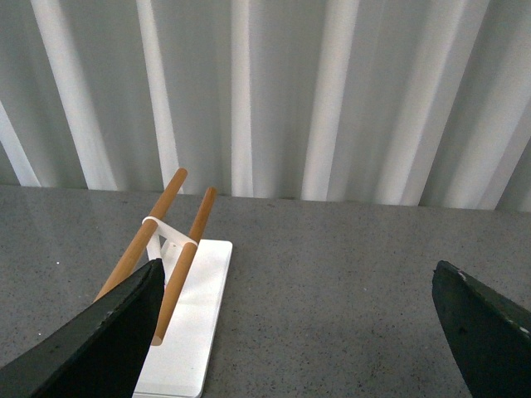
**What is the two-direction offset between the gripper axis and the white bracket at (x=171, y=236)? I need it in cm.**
left: 11.2; down: 14.5

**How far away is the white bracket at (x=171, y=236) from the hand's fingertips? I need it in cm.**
28.8

